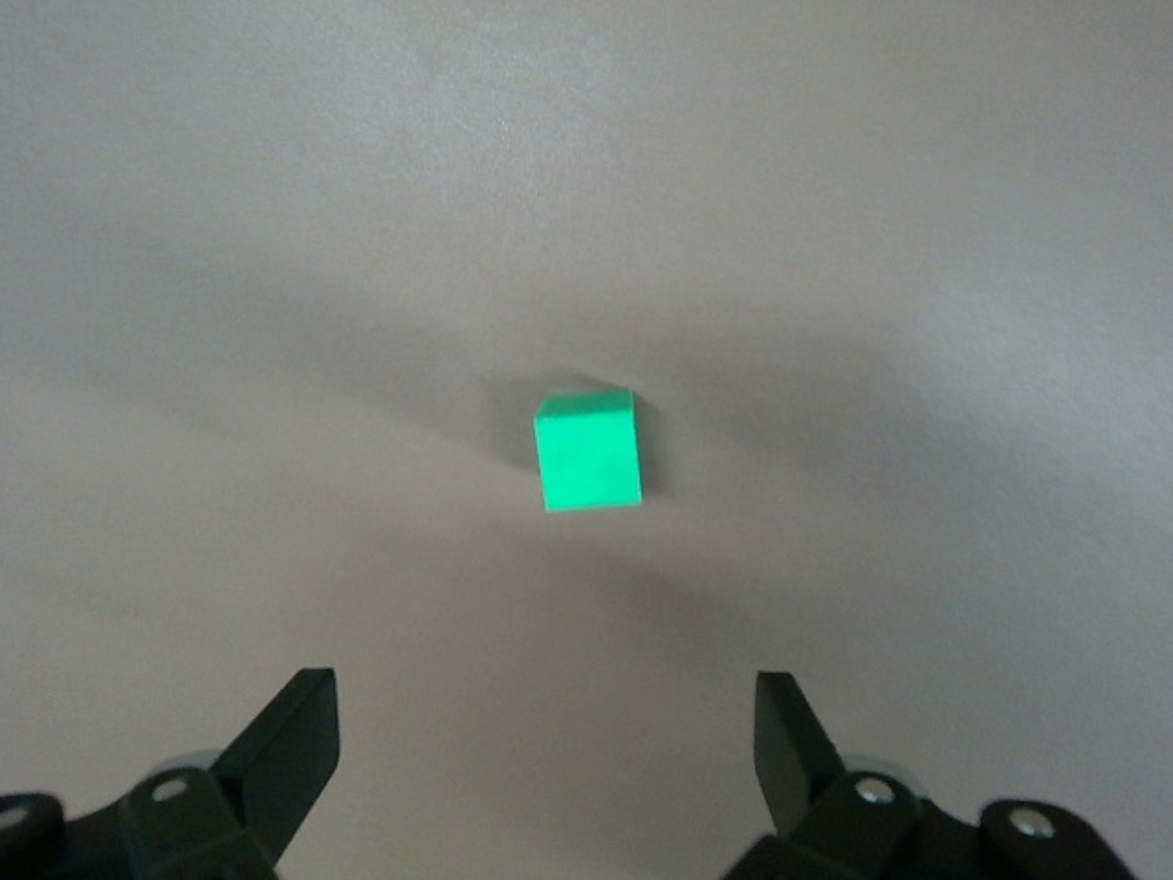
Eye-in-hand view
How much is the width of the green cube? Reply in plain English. That'd be about 3.5 cm.
